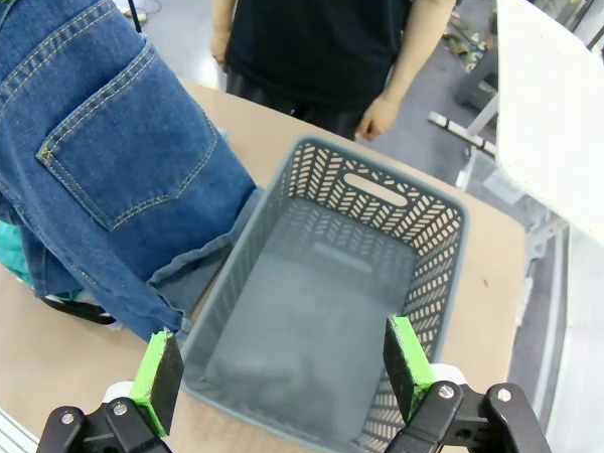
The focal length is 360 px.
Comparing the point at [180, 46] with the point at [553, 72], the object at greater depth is the point at [180, 46].
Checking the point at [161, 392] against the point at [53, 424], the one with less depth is the point at [53, 424].
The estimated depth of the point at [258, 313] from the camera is 17.2 inches.
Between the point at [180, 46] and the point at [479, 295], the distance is 81.4 inches.
